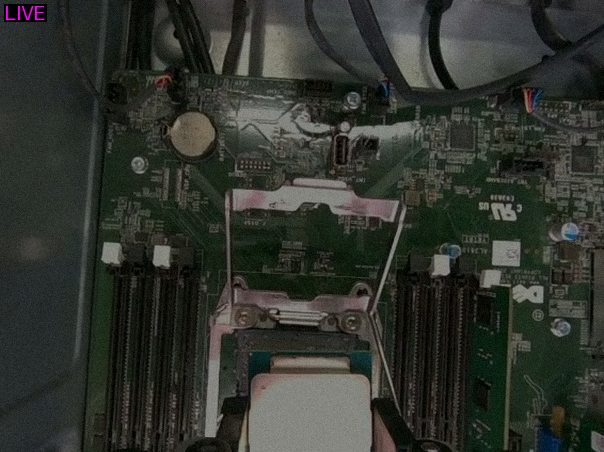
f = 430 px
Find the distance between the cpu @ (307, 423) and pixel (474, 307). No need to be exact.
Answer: 9 cm.
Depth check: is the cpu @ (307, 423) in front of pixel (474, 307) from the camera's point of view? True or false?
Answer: True.
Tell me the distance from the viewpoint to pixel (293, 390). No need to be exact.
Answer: 14 cm.
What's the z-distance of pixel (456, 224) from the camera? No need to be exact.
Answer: 20 cm.
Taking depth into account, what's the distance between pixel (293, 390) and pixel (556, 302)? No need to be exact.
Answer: 13 cm.
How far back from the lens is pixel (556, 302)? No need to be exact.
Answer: 20 cm.
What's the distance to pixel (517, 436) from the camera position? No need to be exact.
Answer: 18 cm.
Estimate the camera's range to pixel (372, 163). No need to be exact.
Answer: 20 cm.
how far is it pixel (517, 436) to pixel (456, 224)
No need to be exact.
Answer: 10 cm.
